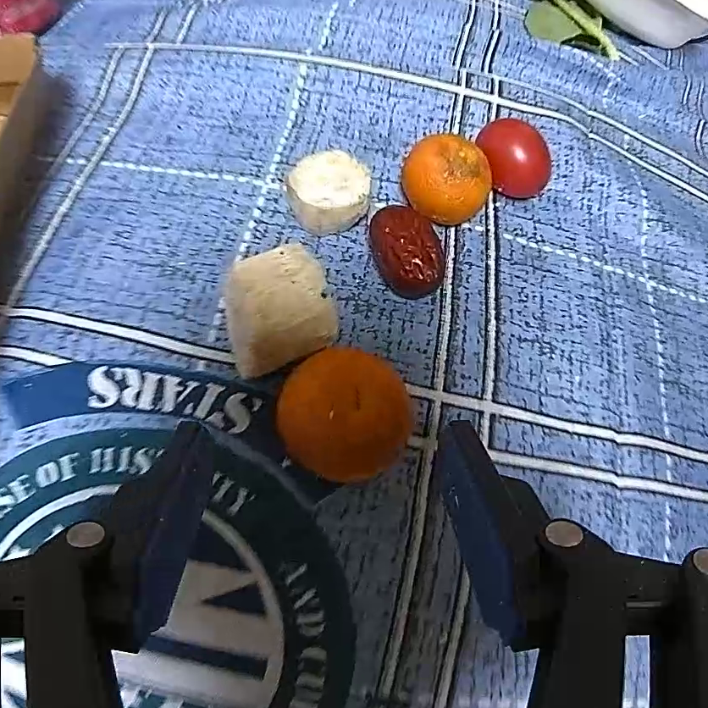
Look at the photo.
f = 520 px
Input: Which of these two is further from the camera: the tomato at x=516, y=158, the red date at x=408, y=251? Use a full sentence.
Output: Between the tomato at x=516, y=158 and the red date at x=408, y=251, the one lying at greater depth is the tomato.
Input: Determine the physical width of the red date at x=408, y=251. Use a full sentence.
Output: The real-world width of the red date at x=408, y=251 is close to 2.2 cm.
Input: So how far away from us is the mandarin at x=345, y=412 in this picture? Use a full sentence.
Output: The mandarin at x=345, y=412 lies at roughly 12.0 cm from the camera.
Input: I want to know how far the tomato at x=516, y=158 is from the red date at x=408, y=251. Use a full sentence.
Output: The distance of the tomato at x=516, y=158 from the red date at x=408, y=251 is about 6.5 cm.
